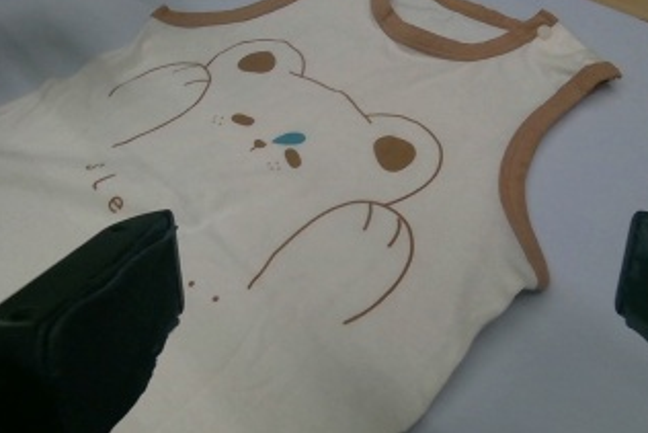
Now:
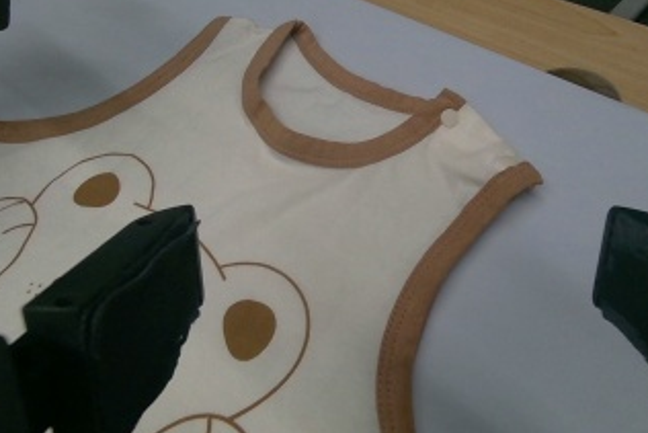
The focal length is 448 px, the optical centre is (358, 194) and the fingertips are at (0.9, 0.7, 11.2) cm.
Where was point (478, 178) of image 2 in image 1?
[570, 70]
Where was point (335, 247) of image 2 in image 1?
[457, 109]
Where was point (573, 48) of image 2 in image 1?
[637, 4]
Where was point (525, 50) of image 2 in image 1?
[599, 1]
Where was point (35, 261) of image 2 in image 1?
[216, 103]
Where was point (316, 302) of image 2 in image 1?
[445, 141]
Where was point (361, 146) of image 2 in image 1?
[473, 46]
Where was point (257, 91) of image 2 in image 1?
[386, 3]
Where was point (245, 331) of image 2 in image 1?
[391, 153]
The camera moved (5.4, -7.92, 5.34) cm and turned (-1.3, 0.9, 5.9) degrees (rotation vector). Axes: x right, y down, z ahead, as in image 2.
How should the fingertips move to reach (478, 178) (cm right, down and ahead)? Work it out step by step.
Same point in image 1: (570, 70)
Lens distortion: small
Without the rotation = (570, 70) rotated by (1.3, -0.9, -5.9) degrees = (549, 39)
Shift in y = 39 - 178 = -139 px
Pixels from centre = 39 - 194 = -155 px
Depth = (focal length · move down - pixels from centre · move ahead) / shift = (448 · (-7.92) - (-155) · 5.34) / (-139) = (-3548.16 - (-827.7)) / (-139) = -2720.46 / (-139) = 19.6 cm
Right of the camera = (x - centre x) · depth / focal length = (478 - 358) · 19.6 / 448 = 5.2 cm
Down from the camera = (y - centre y) · depth / focal length = (178 - 194) · 19.6 / 448 = -0.7 cm
From the fingertips = (right, down, depth) - fingertips = (5.2, -0.7, 19.6) - (0.9, 0.7, 11.2) = (4.3, -1.4, 8.4) cm
Would closing now pinch that exact spot? no
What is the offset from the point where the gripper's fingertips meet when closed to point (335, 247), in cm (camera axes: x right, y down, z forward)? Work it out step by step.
Same point in image 1: (457, 109)
Lens distortion: small
Without the rotation = (457, 109) rotated by (1.3, -0.9, -5.9) degrees = (440, 89)
Shift in y = 89 - 247 = -158 px
Pixels from centre = 89 - 194 = -105 px
Depth = (focal length · move down - pixels from centre · move ahead) / shift = (448 · (-7.92) - (-105) · 5.34) / (-158) = (-3548.16 - (-560.7)) / (-158) = -2987.46 / (-158) = 18.9 cm
Right of the camera = (x - centre x) · depth / focal length = (335 - 358) · 18.9 / 448 = -1.0 cm
Down from the camera = (y - centre y) · depth / focal length = (247 - 194) · 18.9 / 448 = 2.2 cm
From the fingertips = (right, down, depth) - fingertips = (-1.0, 2.2, 18.9) - (0.9, 0.7, 11.2) = (-1.9, 1.5, 7.7) cm
Would closing now pinch that exact spot? no
